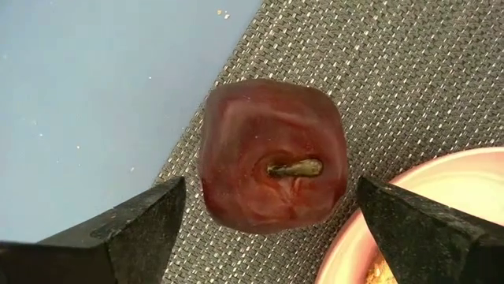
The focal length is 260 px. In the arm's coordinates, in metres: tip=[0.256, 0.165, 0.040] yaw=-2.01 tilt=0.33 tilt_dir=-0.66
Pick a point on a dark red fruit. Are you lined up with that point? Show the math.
Dark red fruit: at (272, 158)
Going straight down, the gripper lands at: (277, 189)
Error right in the picture ≈ -0.006 m
Error up in the picture ≈ 0.016 m
Picture right, in the arm's axes = (cos(yaw), sin(yaw)) = (cos(-2.01), sin(-2.01)) = (-0.425, -0.905)
Picture up, in the arm's axes = (-sin(yaw), cos(yaw)) = (0.905, -0.425)
Move = error right · picture right + error up · picture up = -0.006 · (-0.425, -0.905) + 0.016 · (0.905, -0.425) = (0.017, -0.001) m
New position = tip + move = (0.256, 0.165) + (0.017, -0.001) = (0.273, 0.164) m
Length of the move = √(0.017² + (-0.001)²) = 0.017 m
Lined up (within 0.02 m)? 0.017 < 0.02, so yes
